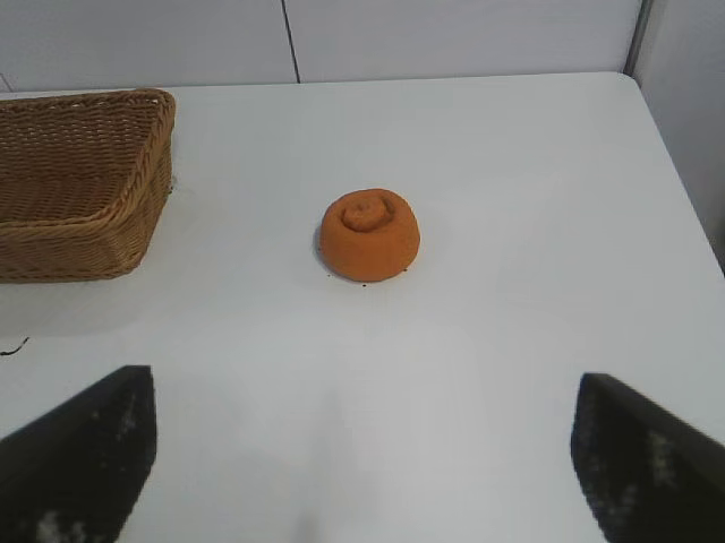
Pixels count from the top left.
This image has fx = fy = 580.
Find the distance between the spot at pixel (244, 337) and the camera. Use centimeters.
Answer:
44.5 centimeters.
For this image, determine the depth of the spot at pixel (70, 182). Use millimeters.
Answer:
588 millimeters.
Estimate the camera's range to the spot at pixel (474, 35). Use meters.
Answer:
0.660 meters.
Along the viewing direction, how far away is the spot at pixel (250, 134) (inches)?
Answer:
25.0 inches.
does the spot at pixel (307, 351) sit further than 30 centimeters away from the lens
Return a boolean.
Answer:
True
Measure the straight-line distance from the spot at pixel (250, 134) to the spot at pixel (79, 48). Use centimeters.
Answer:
26.0 centimeters.
